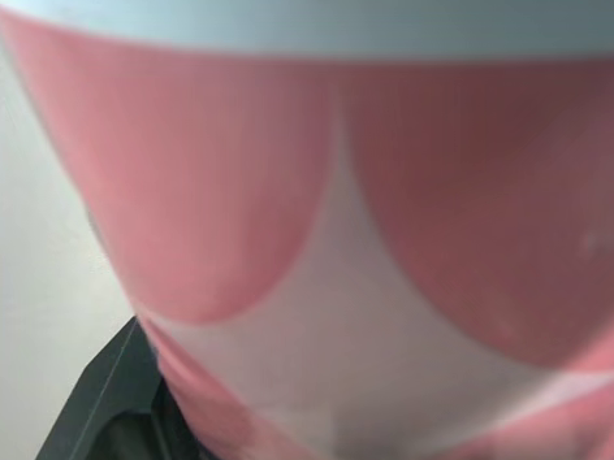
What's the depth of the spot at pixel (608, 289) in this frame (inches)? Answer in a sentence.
Relative to the camera, the spot at pixel (608, 289) sits at a depth of 2.3 inches.
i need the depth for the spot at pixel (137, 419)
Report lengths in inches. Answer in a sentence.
Relative to the camera, the spot at pixel (137, 419) sits at a depth of 2.5 inches.
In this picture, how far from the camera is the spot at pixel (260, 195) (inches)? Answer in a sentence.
The image puts the spot at pixel (260, 195) at a depth of 2.4 inches.
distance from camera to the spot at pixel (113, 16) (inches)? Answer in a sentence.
Seen from the camera, the spot at pixel (113, 16) lies at a depth of 3.5 inches.
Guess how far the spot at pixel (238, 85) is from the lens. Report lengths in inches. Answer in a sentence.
In this image, the depth of the spot at pixel (238, 85) is roughly 2.5 inches.
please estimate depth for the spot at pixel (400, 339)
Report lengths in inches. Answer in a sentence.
The distance between the camera and the spot at pixel (400, 339) comes out to 2.3 inches.
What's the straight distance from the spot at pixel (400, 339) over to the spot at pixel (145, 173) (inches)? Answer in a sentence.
In the real scene, the spot at pixel (400, 339) and the spot at pixel (145, 173) are separated by 1.6 inches, point to point.
